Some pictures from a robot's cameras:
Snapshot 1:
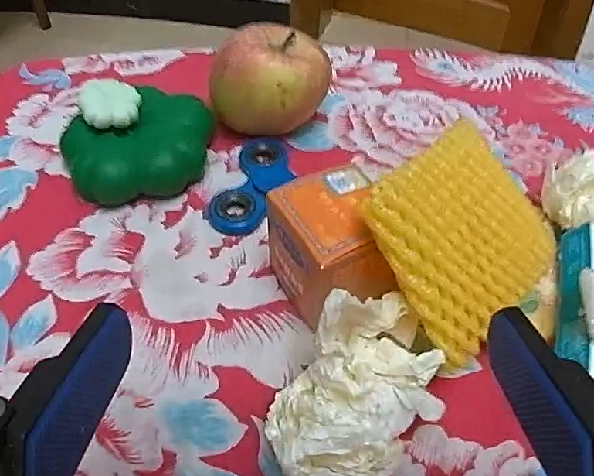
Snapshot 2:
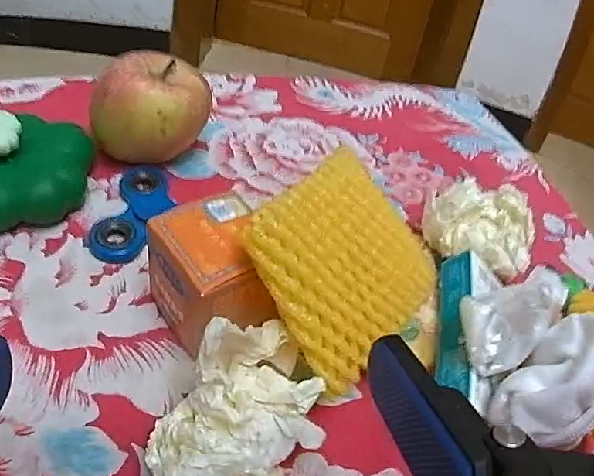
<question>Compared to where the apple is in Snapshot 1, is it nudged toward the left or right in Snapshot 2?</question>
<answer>left</answer>
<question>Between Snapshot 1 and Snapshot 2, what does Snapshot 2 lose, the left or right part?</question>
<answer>left</answer>
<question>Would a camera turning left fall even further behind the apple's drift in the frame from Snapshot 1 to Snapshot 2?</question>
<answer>no</answer>
